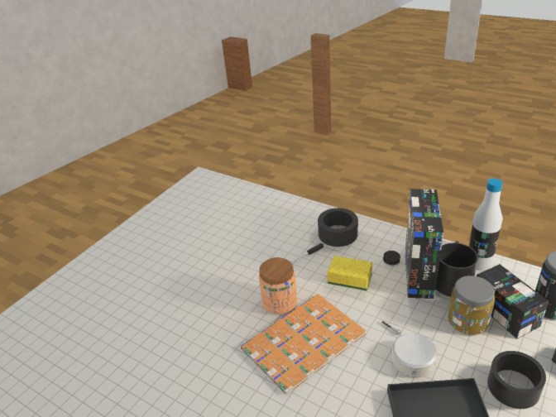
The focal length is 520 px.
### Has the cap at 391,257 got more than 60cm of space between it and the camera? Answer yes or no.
yes

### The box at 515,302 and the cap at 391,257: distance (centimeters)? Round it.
~31cm

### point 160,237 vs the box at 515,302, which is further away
point 160,237

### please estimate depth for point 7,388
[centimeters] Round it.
~106cm

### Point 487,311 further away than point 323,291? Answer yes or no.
no

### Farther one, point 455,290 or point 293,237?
point 293,237

